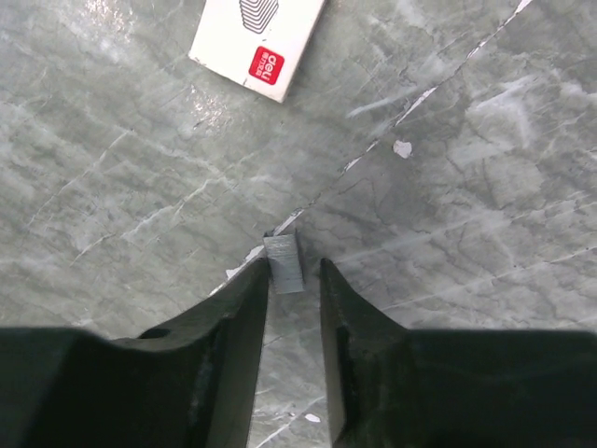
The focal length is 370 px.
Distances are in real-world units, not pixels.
Question: If I drew a straight line from the spot at <225, 418> to the spot at <438, 109>, how long would it be? Round it.
Answer: about 11 centimetres

Question: How far apart are the spot at <50, 23> and the spot at <427, 299> in real space, point to point? Round it.
Answer: about 17 centimetres

Question: How far does the spot at <141, 182> lie from the point of view of this shot? Round it.
Answer: about 14 centimetres

